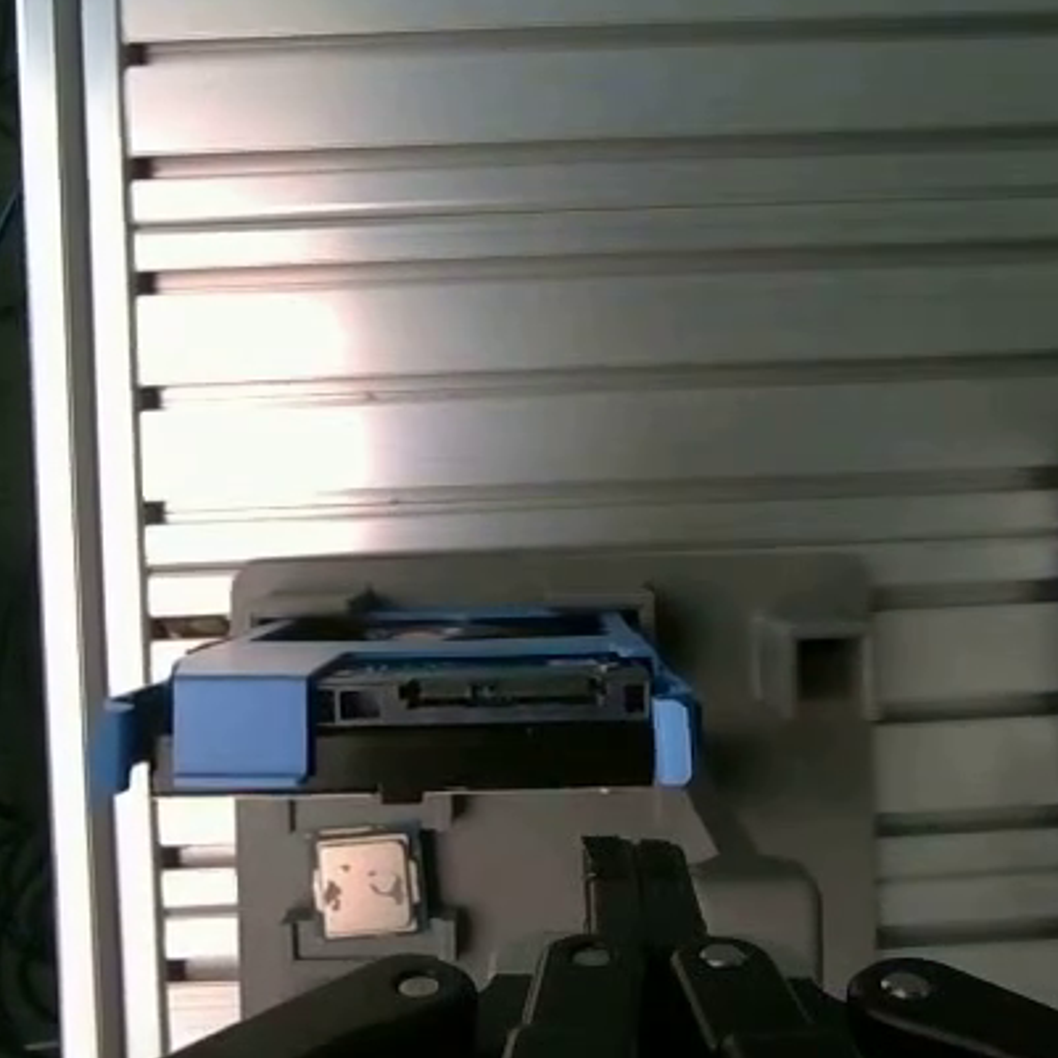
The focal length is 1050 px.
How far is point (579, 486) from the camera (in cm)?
36.3
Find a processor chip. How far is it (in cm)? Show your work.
Position in the image: (362, 869)
Endpoints: (363, 829), (370, 934)
Size in the image = sqrt((370 - 363)**2 + (934 - 829)**2) = 105 px
Physical size ~ 3.5 cm
Distance from the camera = focal length * physical size / size in the image = 1050 * 3.5 / 105 = 35.0 cm
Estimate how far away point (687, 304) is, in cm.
36.3
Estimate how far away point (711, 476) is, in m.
0.363
